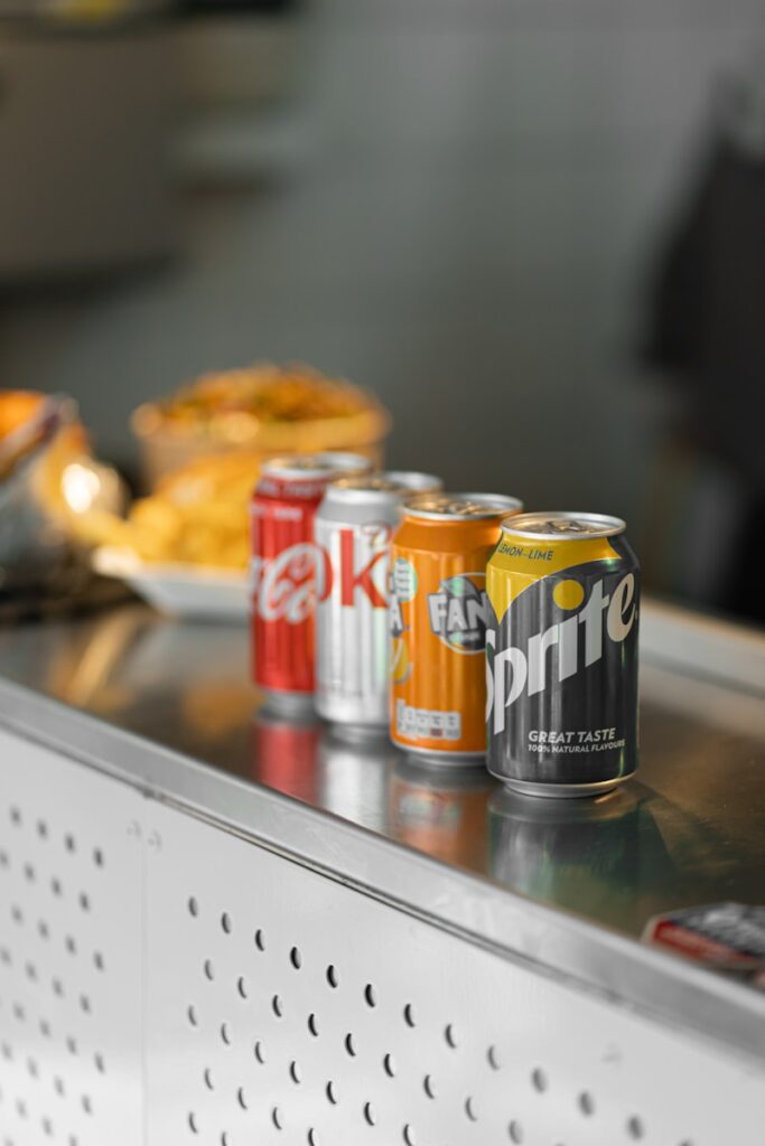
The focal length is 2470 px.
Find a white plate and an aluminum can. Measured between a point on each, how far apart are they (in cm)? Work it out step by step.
White plate: at (179, 585), depth: about 139.5 cm
Aluminum can: at (562, 654), depth: about 103.0 cm
Offset across the image: about 19.1 cm
Depth offset = 139.5 - 103.0 = 36.5 cm
Total distance = sqrt(offset across the image^2 + depth offset^2) = sqrt(19.1^2 + 36.5^2) = 41.2 cm
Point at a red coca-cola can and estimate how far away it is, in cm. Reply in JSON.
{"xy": [289, 570], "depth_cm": 118.1}
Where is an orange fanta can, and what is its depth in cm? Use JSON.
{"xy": [442, 621], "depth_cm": 108.1}
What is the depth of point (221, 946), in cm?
112.1
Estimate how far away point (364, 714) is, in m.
1.150
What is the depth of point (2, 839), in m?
1.268
